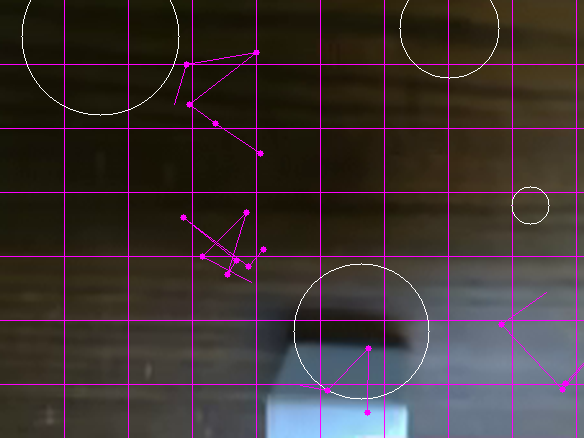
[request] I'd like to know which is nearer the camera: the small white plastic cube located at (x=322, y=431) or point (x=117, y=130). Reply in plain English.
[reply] Of the small white plastic cube located at (x=322, y=431) and point (x=117, y=130), the camera is closer to the small white plastic cube located at (x=322, y=431).
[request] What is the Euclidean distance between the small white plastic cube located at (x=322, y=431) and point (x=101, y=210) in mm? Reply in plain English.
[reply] Taking depth into account, the small white plastic cube located at (x=322, y=431) and point (x=101, y=210) are 64 millimetres apart.
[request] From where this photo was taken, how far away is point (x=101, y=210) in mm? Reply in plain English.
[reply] Seen from the camera, point (x=101, y=210) lies at a depth of 176 millimetres.
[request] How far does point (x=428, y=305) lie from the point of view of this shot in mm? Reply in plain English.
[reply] Point (x=428, y=305) sits 170 millimetres from the camera.
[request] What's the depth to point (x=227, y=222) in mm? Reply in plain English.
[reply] The range from the camera to point (x=227, y=222) is 172 millimetres.
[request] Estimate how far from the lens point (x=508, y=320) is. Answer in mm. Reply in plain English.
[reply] The depth of point (x=508, y=320) is 168 millimetres.
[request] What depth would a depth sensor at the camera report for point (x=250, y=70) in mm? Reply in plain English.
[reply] From the viewpoint of this photo, point (x=250, y=70) is 164 millimetres away.
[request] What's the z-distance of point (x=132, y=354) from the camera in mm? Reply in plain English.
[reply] Point (x=132, y=354) is at a depth of 183 millimetres.
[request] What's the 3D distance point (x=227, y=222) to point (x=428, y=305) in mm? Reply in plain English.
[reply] A string stretched from point (x=227, y=222) to point (x=428, y=305) would measure 44 millimetres.
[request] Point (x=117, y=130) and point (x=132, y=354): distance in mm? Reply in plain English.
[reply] Measured point to point, point (x=117, y=130) and point (x=132, y=354) are 47 millimetres apart.
